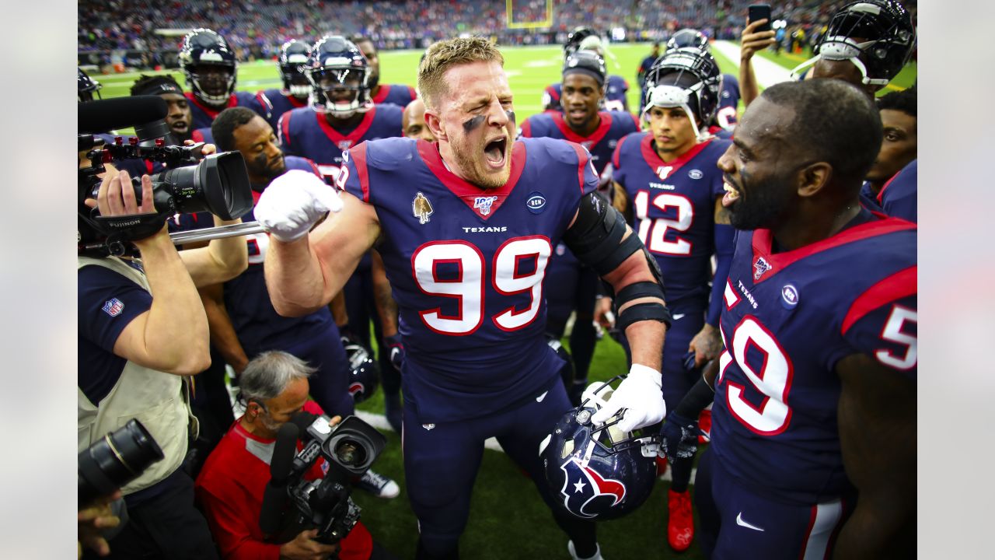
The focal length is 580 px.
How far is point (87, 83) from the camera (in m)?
2.643
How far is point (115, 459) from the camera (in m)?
1.345
